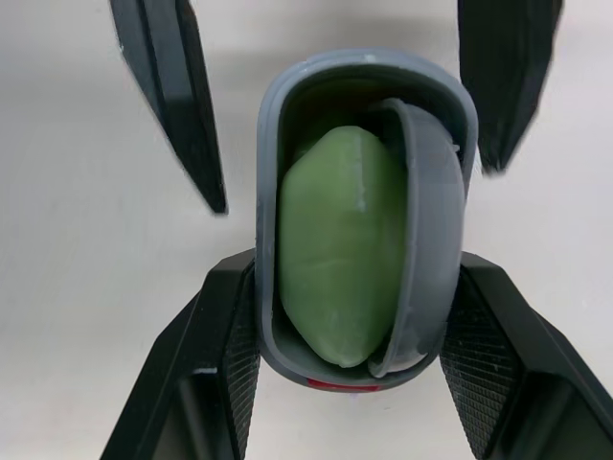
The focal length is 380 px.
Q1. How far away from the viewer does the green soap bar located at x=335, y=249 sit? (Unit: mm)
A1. 62 mm

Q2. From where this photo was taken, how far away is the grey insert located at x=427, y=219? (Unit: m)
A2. 0.059 m

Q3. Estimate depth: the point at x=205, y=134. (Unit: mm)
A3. 69 mm

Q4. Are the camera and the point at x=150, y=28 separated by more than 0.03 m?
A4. Yes

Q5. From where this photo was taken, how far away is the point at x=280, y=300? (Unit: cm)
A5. 7.5 cm

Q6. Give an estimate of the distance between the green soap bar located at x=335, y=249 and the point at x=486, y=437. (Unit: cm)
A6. 4.2 cm

